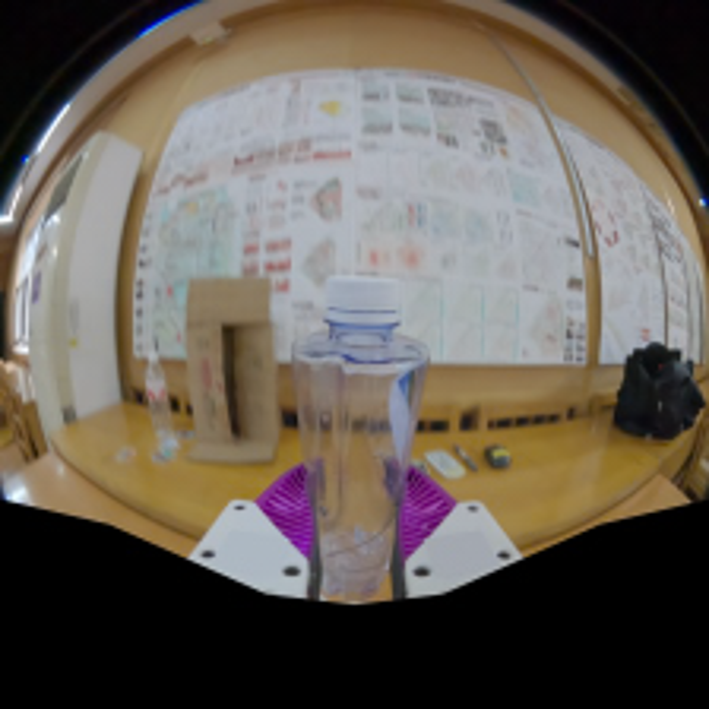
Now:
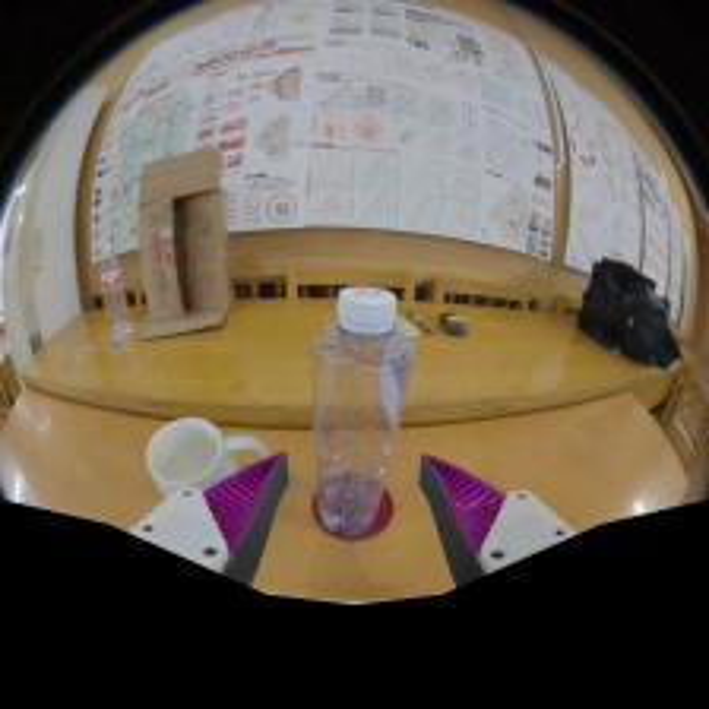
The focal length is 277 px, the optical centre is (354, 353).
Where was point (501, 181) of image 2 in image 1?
[538, 295]
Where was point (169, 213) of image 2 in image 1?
[218, 340]
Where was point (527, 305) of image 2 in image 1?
[565, 415]
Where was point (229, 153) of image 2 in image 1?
[276, 277]
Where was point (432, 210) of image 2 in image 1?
[474, 338]
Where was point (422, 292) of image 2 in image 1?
[466, 422]
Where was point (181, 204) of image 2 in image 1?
[231, 331]
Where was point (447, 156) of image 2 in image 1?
[487, 278]
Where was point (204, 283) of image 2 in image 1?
[254, 413]
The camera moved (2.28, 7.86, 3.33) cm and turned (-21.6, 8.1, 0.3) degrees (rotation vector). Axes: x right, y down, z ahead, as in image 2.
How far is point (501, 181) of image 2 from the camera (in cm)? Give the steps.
In image 1: (538, 295)
Lens distortion: too large to triangulate
Depth by eye ≈ 63.3 cm
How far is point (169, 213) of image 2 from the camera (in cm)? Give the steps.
In image 1: (218, 340)
Lens distortion: too large to triangulate
Depth by eye ≈ 43.6 cm
